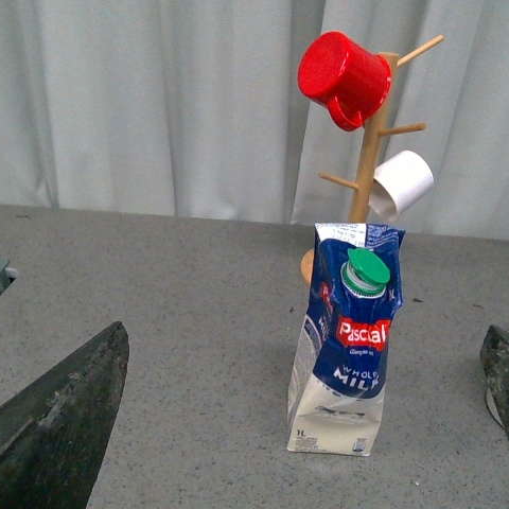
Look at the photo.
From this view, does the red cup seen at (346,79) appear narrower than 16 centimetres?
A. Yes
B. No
A.

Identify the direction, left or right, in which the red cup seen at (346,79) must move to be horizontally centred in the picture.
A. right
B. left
B.

